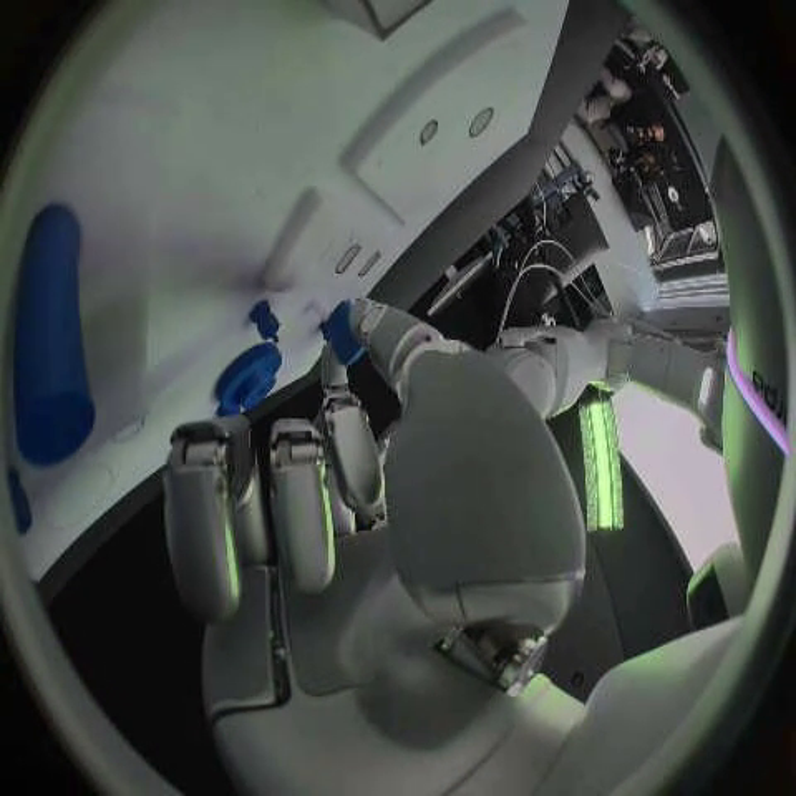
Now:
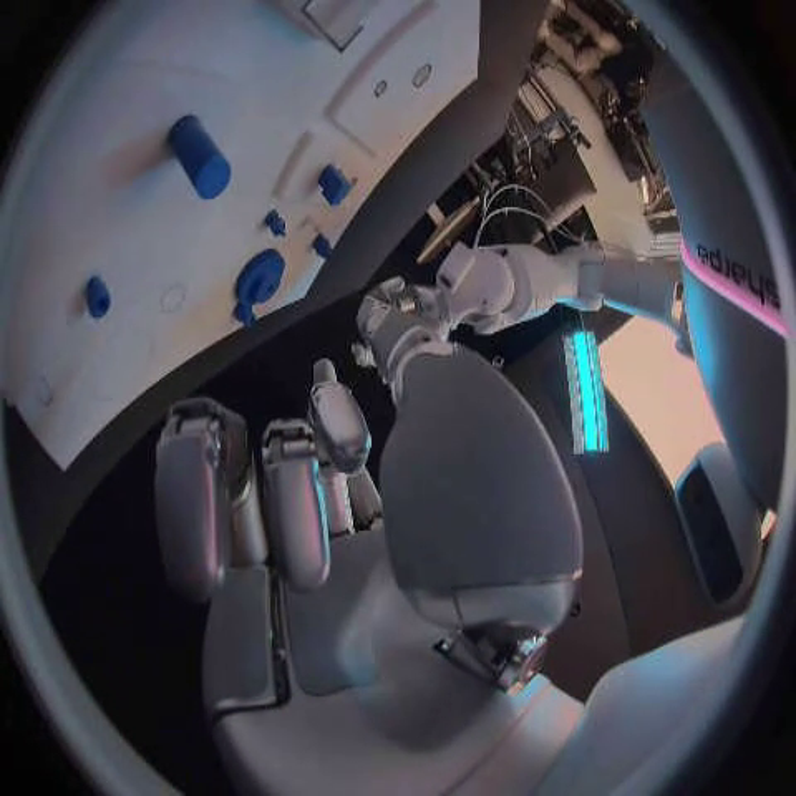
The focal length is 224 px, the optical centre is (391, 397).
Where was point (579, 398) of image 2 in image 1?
[594, 469]
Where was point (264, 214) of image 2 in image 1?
[249, 308]
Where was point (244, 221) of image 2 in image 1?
[219, 320]
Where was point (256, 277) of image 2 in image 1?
[243, 377]
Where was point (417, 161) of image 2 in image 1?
[445, 226]
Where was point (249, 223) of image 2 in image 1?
[227, 321]
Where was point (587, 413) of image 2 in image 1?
[602, 486]
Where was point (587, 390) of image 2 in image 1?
[603, 460]
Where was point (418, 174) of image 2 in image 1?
[443, 240]
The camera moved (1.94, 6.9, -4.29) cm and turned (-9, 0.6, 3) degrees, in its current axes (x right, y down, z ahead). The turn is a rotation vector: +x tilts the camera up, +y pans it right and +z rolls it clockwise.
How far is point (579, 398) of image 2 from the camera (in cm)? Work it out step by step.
In image 1: (594, 469)
Lens distortion: too large to triangulate
Depth by eye ≈ 60.5 cm
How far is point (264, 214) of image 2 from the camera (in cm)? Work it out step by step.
In image 1: (249, 308)
Lens distortion: too large to triangulate
Depth by eye ≈ 14.9 cm
